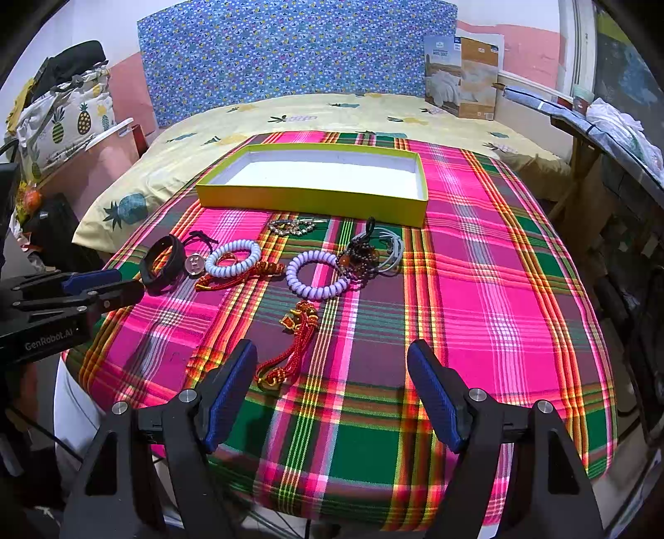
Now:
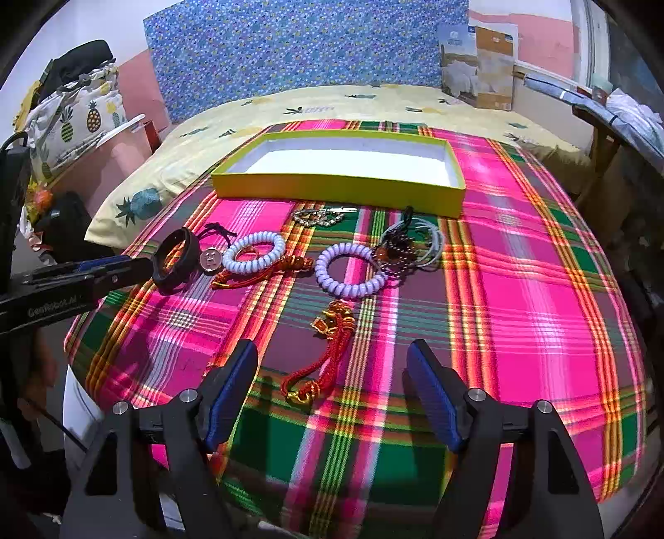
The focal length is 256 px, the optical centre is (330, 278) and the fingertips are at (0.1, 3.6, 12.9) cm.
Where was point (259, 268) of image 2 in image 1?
[237, 272]
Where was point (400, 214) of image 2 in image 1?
[365, 224]
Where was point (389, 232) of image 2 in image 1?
[353, 241]
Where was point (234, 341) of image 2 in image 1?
[214, 336]
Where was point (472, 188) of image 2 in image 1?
[439, 199]
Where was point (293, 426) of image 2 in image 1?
[263, 408]
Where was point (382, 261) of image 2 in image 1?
[345, 267]
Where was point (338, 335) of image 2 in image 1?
[302, 330]
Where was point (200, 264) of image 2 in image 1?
[185, 268]
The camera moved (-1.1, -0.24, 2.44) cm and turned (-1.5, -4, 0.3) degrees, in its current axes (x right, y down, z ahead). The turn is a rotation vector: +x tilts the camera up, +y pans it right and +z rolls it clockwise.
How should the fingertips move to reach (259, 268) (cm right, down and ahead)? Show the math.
Match in image 1: (237, 272)
Lens distortion: small
Without the rotation = (237, 272) rotated by (1.5, 4, -0.3) degrees = (257, 266)
Shift in x = 257 − 259 = -2 px, too small to triangulate
Depth by eye ≈ 18.5 cm
Right of the camera ≈ -5.3 cm
Down from the camera ≈ -0.7 cm
Offset = (right, down, depth) − fingertips = (-5.3, -0.7, 18.5) − (0.1, 3.6, 12.9) = (-5.4, -4.3, 5.6) cm
Between the fingers? no
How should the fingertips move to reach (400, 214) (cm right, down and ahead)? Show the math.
Match in image 1: (365, 224)
Lens distortion: too large to triangulate
Depth by eye ≈ 23.4 cm
Right of the camera ≈ 6.7 cm
Down from the camera ≈ -6.1 cm
Offset = (right, down, depth) − fingertips = (6.7, -6.1, 23.4) − (0.1, 3.6, 12.9) = (6.6, -9.7, 10.5) cm
Between the fingers? no
